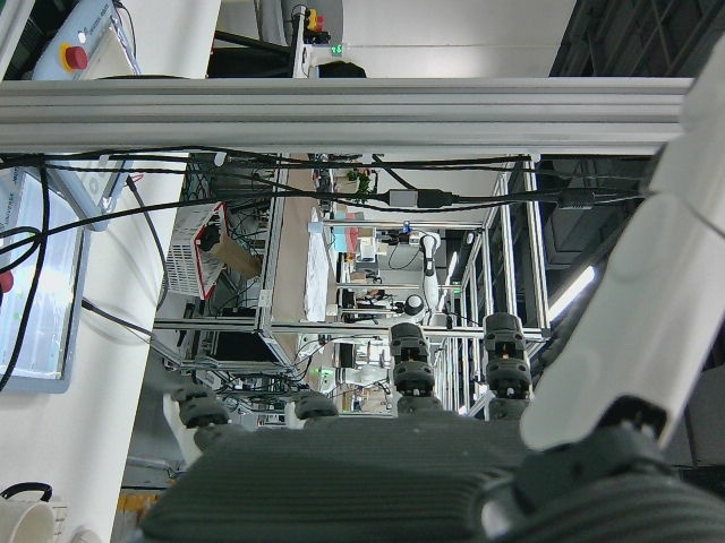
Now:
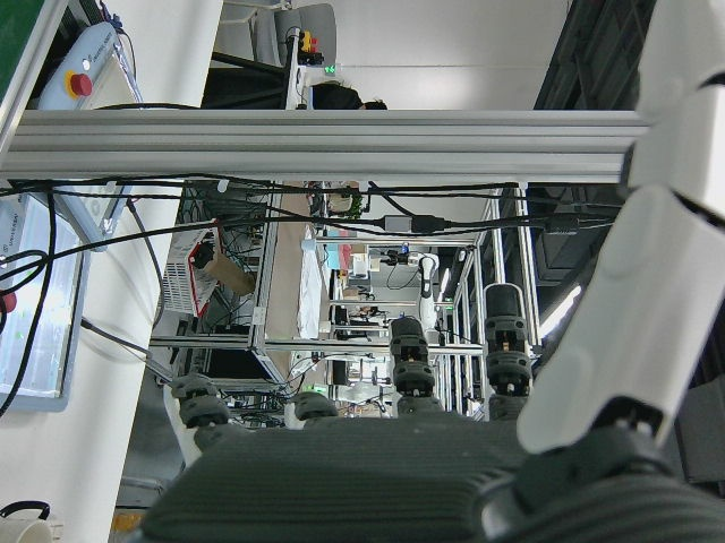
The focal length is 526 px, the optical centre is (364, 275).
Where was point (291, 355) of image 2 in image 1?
[298, 338]
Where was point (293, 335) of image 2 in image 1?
[300, 318]
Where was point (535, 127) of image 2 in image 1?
[549, 95]
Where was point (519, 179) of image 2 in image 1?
[531, 150]
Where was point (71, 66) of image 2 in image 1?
[66, 38]
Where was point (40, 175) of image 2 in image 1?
[31, 149]
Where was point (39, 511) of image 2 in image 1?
[40, 493]
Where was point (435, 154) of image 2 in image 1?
[443, 124]
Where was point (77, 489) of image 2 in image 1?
[81, 470]
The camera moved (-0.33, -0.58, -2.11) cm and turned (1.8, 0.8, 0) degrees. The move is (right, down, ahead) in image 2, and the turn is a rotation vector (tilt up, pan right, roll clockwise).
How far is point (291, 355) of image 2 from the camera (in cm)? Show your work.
In image 1: (298, 338)
Lens distortion: small
With the camera's turn undone = (298, 338) rotated by (-1.8, -0.8, 0) degrees = (290, 355)
Shift in x = 290 - 291 = -1 px, too small to triangulate
Estimated depth ~ 284.1 cm
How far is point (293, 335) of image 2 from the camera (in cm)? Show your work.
In image 1: (300, 318)
Lens distortion: small
With the camera's turn undone = (300, 318) rotated by (-1.8, -0.8, 0) degrees = (292, 335)
Shift in x = 292 - 293 = -1 px, too small to triangulate
Estimated depth ~ 294.3 cm
